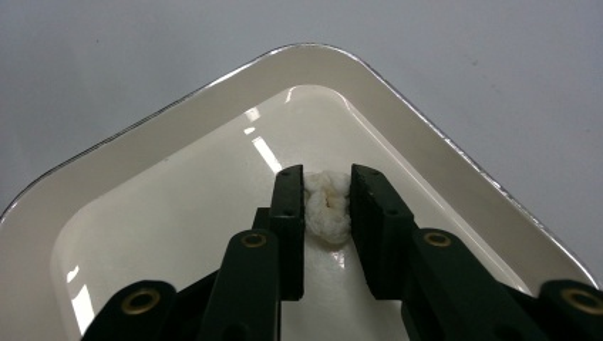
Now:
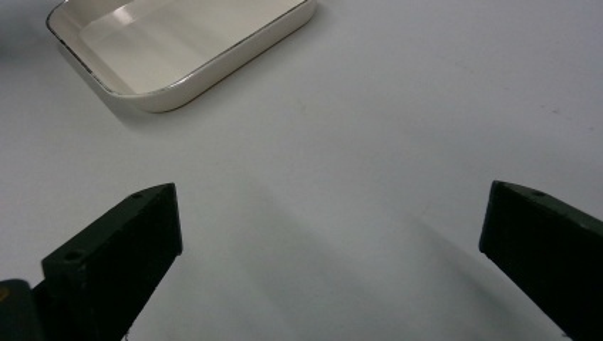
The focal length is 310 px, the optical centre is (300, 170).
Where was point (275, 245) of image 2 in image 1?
out of view
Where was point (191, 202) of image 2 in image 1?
out of view
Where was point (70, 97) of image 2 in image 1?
out of view
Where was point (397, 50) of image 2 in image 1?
out of view
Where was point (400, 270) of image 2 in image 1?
out of view
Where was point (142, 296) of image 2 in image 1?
on the gripper
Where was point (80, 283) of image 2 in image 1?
on the gripper
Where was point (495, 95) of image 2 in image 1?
out of view
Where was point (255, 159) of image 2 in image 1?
out of view
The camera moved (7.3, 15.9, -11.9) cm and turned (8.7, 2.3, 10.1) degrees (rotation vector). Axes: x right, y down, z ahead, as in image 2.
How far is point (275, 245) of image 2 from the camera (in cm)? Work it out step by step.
In image 1: out of view, so can't triangulate
Depth by eye ≈ 12.0 cm
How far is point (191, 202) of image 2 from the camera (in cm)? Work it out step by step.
In image 1: out of view, so can't triangulate
Depth by eye ≈ 13.5 cm
